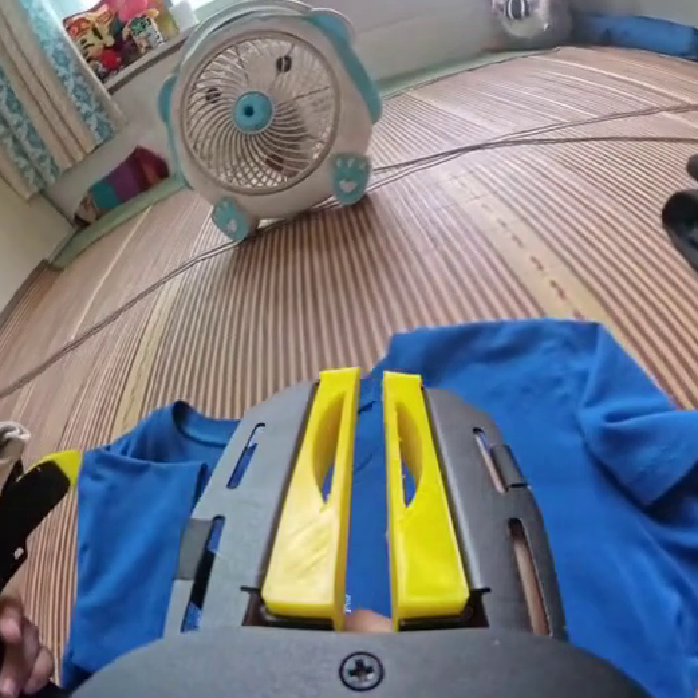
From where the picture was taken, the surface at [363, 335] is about 12.0 inches away.
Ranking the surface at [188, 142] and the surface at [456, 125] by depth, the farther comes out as the surface at [456, 125].
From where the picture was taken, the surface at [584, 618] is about 4.7 inches away.
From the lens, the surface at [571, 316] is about 9.3 inches away.
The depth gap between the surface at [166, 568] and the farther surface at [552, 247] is 2.7 inches.
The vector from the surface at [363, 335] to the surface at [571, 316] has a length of 6.3 inches.
